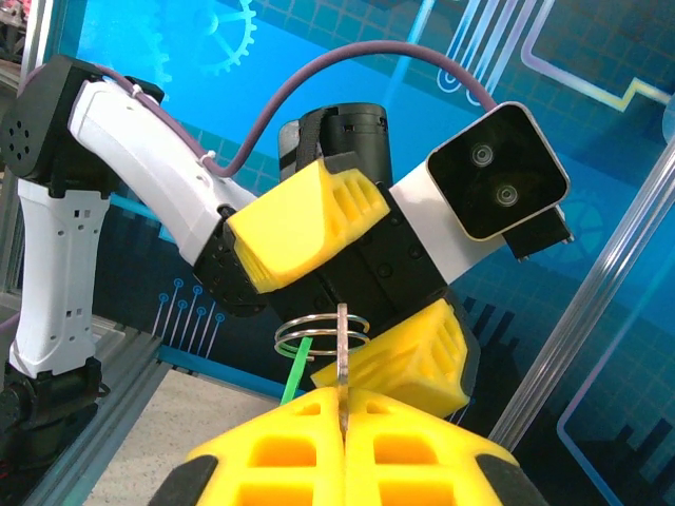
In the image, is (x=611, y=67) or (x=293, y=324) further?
(x=611, y=67)

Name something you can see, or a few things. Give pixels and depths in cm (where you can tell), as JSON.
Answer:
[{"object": "keyring", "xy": [322, 332]}, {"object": "metal key", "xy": [343, 353], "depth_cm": 8.1}, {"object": "green tag", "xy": [300, 368]}]

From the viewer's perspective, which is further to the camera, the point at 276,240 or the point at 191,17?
the point at 191,17

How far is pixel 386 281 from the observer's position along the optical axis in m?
0.174

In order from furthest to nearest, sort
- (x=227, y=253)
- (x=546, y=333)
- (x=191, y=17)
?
1. (x=546, y=333)
2. (x=191, y=17)
3. (x=227, y=253)

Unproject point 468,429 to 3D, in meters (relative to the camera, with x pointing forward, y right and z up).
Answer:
(0.883, 0.279, -0.371)

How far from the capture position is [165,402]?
65.2 centimetres

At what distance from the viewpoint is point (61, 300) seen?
0.413 meters

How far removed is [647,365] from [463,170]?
2.268ft

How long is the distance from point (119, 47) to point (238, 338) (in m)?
0.534

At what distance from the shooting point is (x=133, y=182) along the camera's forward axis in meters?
0.322

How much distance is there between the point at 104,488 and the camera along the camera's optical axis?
49.0 centimetres

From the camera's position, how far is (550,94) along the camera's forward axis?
2.235 ft

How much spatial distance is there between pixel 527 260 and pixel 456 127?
11.27 inches

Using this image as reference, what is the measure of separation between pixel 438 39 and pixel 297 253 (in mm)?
669

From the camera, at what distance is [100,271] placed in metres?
0.752

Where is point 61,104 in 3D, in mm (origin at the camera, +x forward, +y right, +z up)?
(329, -223, 123)

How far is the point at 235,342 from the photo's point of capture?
0.802m
